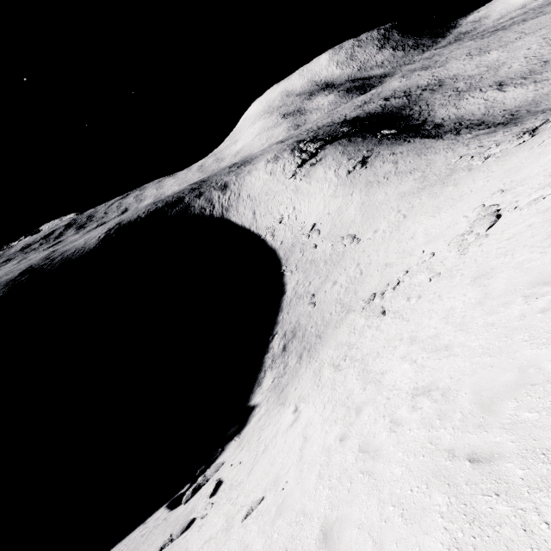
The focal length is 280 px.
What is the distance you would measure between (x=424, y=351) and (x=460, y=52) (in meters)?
108

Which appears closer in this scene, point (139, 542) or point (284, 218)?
point (139, 542)

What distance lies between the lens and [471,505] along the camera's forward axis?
12.9 ft

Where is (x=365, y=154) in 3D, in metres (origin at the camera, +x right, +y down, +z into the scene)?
(15.92, -21.40, 48.75)

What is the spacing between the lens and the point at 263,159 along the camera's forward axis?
68750mm

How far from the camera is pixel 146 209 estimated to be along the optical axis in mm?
73062

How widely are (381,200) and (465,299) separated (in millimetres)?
29784

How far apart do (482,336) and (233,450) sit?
48.3 ft

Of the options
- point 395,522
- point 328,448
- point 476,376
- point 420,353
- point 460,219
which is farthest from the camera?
point 460,219

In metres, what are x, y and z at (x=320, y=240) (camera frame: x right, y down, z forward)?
(7.06, -5.45, 43.03)

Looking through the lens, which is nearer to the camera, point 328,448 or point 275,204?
point 328,448

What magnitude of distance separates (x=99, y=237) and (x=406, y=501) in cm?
7815

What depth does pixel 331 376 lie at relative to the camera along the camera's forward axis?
16.5 metres

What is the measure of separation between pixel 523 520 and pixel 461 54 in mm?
110025

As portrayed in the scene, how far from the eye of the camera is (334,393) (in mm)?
13898

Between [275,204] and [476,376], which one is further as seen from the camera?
[275,204]

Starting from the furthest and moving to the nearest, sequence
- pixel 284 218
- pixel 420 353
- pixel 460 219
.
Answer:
pixel 284 218, pixel 460 219, pixel 420 353

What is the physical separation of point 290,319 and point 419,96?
229 ft

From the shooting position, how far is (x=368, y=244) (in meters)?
32.2

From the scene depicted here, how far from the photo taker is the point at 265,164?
63.3 metres

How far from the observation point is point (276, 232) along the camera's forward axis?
173ft

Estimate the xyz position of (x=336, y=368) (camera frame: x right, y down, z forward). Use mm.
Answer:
(3749, 5769, 17016)

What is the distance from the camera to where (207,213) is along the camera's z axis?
2552 inches
